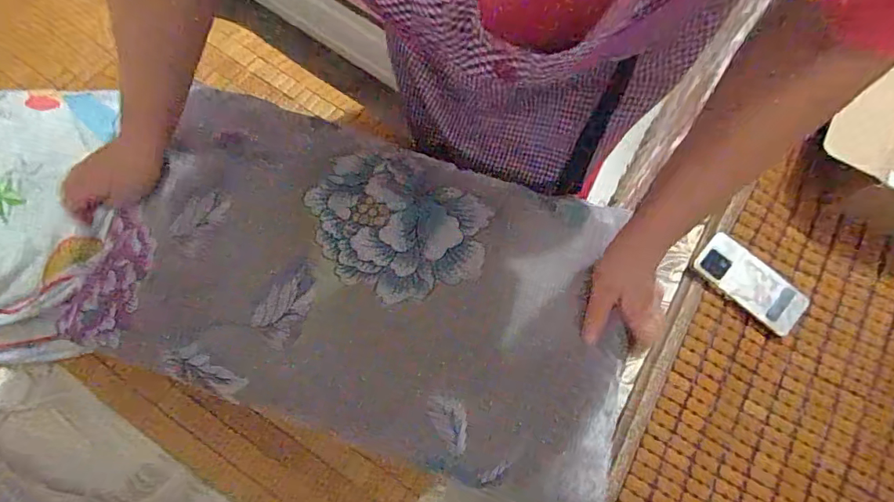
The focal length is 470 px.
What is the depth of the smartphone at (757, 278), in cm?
65.1
